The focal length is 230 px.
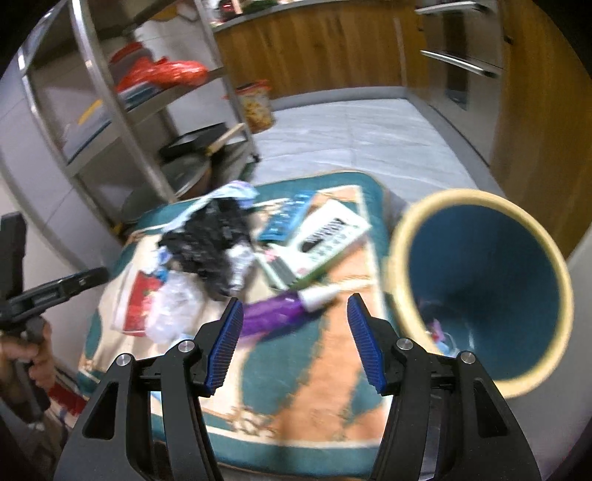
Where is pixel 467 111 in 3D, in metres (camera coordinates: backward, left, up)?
(-0.509, -0.582, 0.451)

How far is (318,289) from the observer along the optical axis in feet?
0.72

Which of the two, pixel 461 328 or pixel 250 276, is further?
pixel 461 328

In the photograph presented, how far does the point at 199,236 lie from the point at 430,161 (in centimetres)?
83.9

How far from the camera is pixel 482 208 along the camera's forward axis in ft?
0.76

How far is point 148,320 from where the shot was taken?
0.722ft

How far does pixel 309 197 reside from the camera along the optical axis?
12.00 inches

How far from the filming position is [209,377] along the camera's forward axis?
61 mm

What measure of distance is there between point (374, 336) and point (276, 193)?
1.050 feet

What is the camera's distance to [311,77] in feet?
3.99

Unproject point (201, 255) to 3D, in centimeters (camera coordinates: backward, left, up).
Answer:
(-22.3, 9.9, -1.2)

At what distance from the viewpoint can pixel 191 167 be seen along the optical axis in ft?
1.89

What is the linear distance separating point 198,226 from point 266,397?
0.19 m

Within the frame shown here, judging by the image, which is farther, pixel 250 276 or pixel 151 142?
pixel 151 142

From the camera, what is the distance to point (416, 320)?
0.17 meters

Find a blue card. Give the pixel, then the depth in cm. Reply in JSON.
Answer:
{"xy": [285, 218], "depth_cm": 29.4}

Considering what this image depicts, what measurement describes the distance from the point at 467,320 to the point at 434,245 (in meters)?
0.23

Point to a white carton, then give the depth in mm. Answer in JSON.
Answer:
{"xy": [326, 237], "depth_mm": 261}

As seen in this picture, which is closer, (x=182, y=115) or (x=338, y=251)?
(x=338, y=251)
